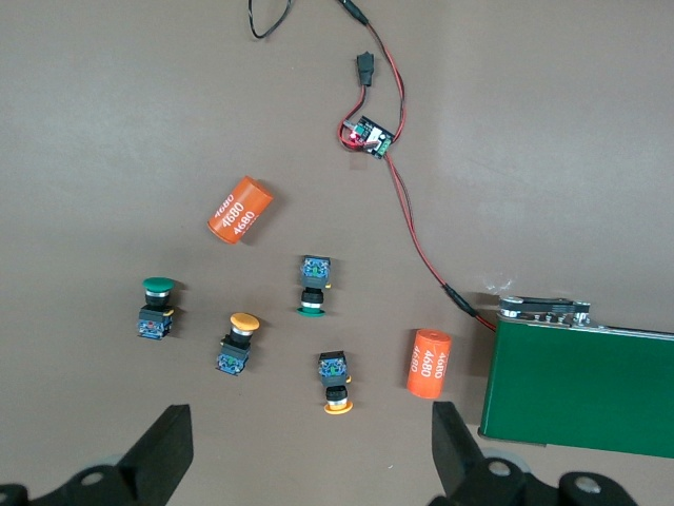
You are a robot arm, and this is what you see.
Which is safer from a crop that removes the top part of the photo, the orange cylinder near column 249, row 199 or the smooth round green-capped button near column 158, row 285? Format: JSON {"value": "the smooth round green-capped button"}
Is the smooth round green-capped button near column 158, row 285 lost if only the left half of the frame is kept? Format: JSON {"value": "no"}
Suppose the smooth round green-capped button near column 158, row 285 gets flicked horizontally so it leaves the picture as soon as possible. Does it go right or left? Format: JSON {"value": "left"}
